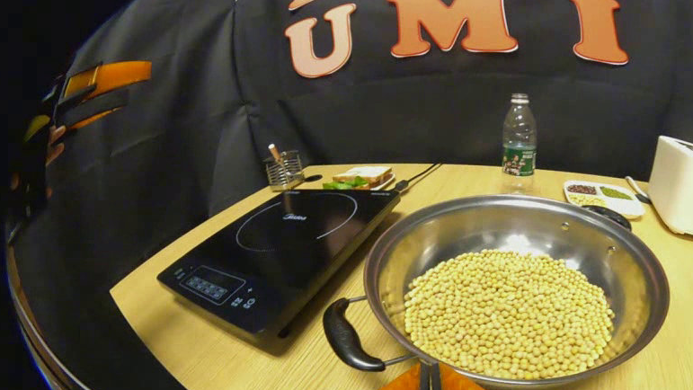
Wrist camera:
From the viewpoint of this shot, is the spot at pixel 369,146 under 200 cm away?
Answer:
Yes
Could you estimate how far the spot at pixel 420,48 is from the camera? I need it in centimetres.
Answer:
Close to 69.9 cm.
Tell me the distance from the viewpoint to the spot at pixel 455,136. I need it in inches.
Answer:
29.6 in, roughly.
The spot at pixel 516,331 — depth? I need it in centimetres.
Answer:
Approximately 17.2 cm.
